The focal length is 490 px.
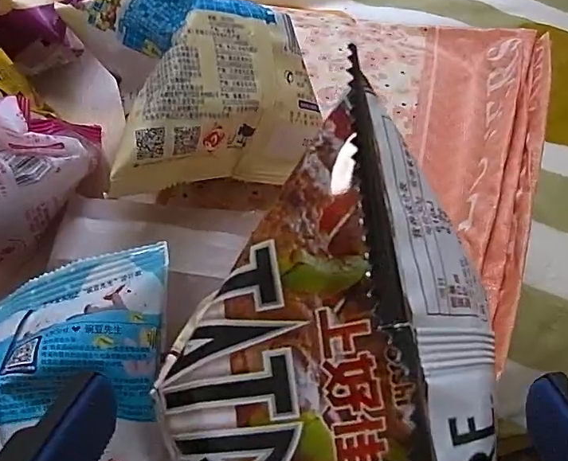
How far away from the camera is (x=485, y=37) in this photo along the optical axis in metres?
0.281

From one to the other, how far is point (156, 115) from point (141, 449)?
10.3 cm

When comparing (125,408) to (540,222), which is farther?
(540,222)

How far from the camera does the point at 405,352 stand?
7.4cm

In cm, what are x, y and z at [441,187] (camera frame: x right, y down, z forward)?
(7.5, -2.1, 22.5)

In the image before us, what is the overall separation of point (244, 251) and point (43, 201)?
106 mm

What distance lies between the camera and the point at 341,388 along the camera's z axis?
0.255 ft

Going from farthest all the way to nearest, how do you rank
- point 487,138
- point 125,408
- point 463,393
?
point 487,138 → point 125,408 → point 463,393

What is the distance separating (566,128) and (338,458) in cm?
52.8

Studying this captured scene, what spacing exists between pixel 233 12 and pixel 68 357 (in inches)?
5.36

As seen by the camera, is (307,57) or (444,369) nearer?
(444,369)

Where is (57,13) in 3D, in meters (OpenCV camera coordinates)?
(-0.109, -0.102, 0.198)

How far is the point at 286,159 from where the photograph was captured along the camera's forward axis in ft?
0.652

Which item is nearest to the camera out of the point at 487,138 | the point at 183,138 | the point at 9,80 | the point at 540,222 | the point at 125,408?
the point at 125,408

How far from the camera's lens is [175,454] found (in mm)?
90

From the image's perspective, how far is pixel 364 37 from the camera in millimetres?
282

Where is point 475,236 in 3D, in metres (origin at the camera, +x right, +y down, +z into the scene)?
(0.068, 0.002, 0.165)

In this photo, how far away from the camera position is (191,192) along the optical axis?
19.4 cm

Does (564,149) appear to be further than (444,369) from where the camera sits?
Yes

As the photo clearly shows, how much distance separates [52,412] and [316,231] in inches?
2.53

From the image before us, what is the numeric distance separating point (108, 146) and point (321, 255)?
0.180m

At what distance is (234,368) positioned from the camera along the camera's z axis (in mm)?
89

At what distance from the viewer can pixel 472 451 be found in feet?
0.234
